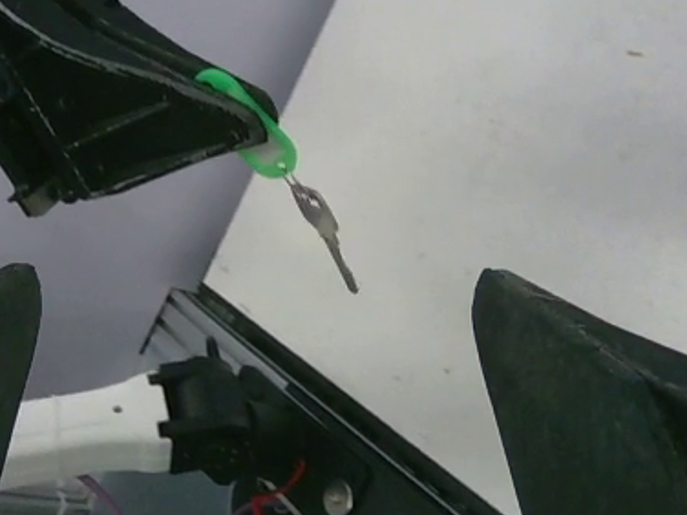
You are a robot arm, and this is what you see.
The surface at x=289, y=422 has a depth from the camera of 25.5 in.
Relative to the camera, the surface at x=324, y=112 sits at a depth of 31.1 in.
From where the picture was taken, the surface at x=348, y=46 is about 31.3 in away.
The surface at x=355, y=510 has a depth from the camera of 23.8 in.
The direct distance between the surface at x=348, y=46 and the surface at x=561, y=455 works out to 28.8 in.
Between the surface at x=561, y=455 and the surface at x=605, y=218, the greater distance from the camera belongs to the surface at x=605, y=218.
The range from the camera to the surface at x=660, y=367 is 3.8 in.
